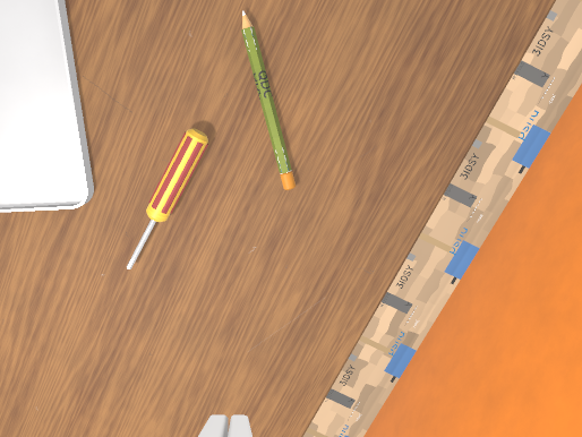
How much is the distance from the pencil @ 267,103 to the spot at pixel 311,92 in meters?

Around 0.034m.

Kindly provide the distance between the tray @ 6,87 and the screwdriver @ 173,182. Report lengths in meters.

Around 0.147m.

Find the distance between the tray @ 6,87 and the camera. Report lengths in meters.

0.385m from the camera.

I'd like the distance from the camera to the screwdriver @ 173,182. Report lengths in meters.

Estimated at 0.381m.

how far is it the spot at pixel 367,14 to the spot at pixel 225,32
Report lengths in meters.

0.102m or so.

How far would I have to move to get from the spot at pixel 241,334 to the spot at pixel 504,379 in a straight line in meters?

Somewhere around 0.521m.

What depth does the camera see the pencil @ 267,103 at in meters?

Close to 0.371m.

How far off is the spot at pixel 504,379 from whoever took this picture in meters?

Roughly 0.778m from the viewpoint.

